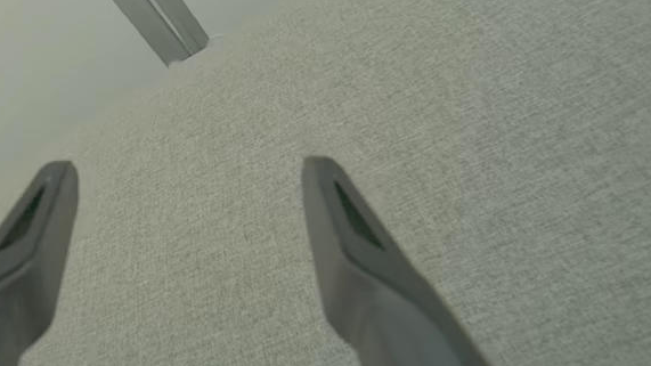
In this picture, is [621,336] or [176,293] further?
[176,293]

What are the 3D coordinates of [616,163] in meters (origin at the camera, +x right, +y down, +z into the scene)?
(0.098, -0.008, 0.227)

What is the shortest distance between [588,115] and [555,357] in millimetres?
96

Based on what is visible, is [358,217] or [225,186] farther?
[225,186]

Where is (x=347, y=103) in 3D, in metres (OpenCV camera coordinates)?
(0.011, -0.041, 0.304)

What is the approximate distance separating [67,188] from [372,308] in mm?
54

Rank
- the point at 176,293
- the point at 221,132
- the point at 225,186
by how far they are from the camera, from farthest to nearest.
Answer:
1. the point at 221,132
2. the point at 225,186
3. the point at 176,293

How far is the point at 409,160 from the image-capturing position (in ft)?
0.86

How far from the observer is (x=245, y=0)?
0.73 metres

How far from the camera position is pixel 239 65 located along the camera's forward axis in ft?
1.27

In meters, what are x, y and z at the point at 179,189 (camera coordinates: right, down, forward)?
(-0.081, 0.005, 0.314)

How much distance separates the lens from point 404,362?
78mm

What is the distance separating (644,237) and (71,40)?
69.3cm

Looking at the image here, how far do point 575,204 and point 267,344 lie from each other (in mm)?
121

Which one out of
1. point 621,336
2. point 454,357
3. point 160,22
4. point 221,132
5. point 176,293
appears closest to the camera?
point 454,357

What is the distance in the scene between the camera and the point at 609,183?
0.733 ft

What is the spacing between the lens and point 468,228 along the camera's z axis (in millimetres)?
232

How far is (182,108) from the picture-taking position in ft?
1.25

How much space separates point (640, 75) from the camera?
0.808 ft

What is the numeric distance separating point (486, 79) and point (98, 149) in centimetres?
26.8

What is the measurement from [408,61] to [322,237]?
225mm

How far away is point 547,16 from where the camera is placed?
0.938 ft

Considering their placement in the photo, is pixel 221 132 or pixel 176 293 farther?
pixel 221 132
